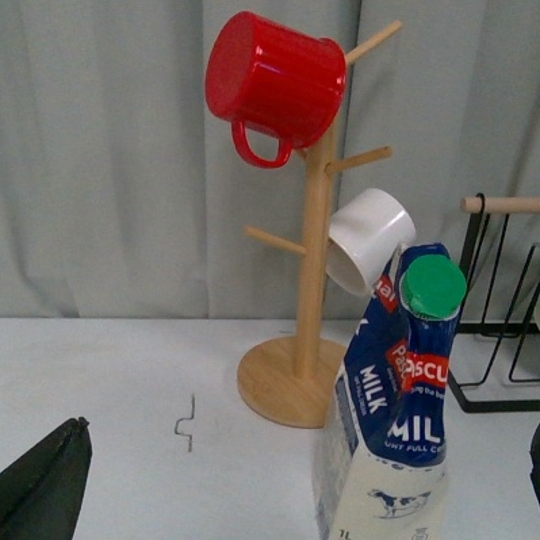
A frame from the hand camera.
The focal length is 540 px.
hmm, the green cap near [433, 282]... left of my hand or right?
right
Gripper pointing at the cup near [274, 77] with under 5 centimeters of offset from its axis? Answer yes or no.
yes
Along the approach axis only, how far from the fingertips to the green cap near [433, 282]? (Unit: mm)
about 154 millimeters
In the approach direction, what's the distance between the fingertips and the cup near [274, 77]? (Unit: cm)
about 26.6 centimeters
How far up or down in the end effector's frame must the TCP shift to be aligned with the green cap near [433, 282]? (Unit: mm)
down by 49 millimeters
